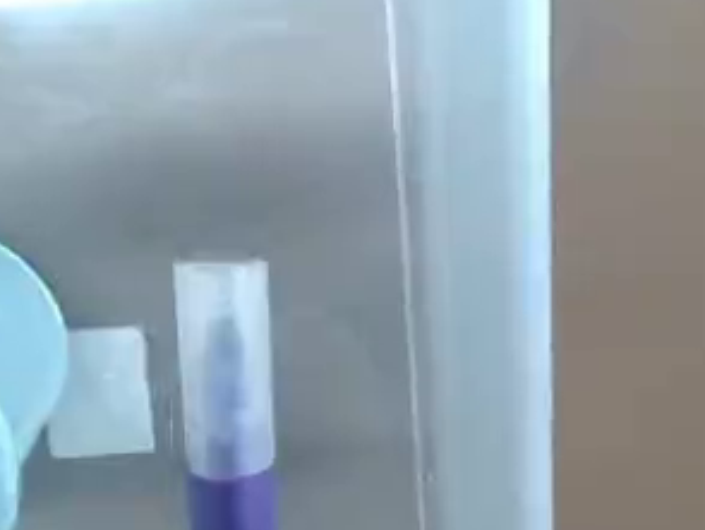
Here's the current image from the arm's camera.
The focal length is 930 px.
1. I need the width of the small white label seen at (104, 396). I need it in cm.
2.9 cm
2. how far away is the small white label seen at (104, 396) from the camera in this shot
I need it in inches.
12.3 in
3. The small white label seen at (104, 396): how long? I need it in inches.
1.8 in
